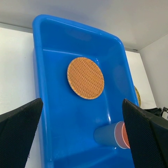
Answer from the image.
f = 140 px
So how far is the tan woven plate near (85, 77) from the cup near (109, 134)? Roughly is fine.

23 centimetres.

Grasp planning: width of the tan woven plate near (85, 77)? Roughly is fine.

17 centimetres.

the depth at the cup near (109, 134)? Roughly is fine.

45 centimetres.

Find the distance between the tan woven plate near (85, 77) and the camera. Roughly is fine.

56 centimetres.

